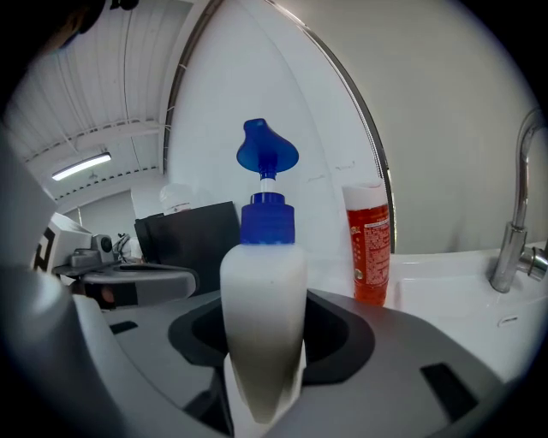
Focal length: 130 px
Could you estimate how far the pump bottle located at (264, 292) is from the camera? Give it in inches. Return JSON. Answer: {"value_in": 2}
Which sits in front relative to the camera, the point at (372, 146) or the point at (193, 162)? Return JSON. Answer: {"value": "point at (372, 146)"}
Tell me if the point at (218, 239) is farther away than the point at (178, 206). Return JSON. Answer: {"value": false}
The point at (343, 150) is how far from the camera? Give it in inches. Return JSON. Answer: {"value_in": 9}
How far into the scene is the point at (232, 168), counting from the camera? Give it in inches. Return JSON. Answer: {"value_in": 20}
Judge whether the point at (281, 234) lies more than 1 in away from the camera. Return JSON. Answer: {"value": true}
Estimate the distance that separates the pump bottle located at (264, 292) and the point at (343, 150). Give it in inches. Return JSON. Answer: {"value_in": 11}
